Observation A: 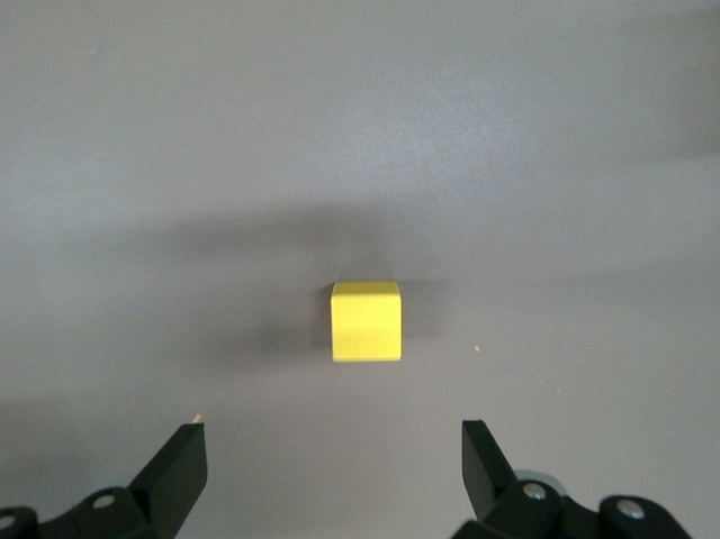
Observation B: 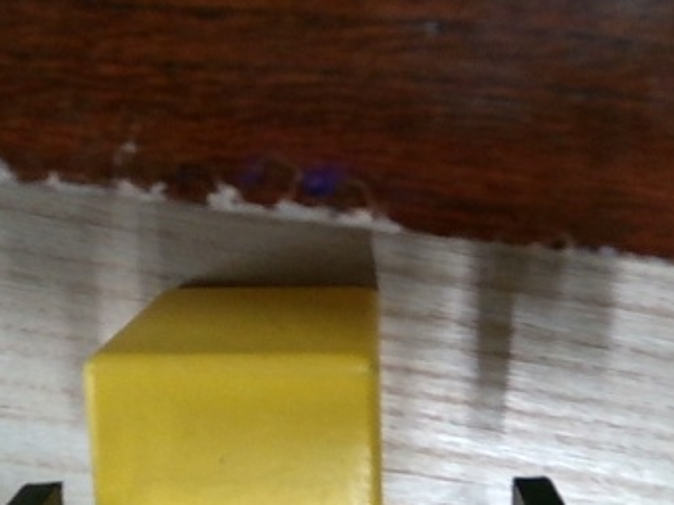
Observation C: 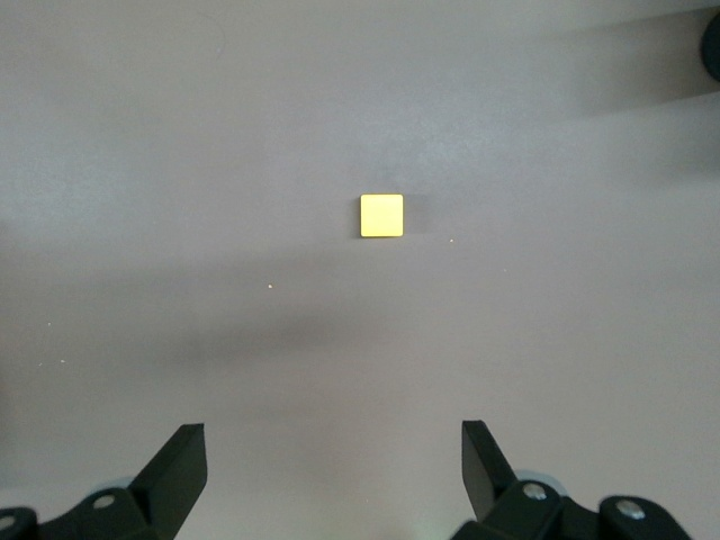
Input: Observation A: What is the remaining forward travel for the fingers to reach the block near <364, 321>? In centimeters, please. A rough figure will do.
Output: 15
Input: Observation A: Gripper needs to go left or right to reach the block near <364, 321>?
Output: right
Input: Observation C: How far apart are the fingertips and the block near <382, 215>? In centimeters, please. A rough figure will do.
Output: 38
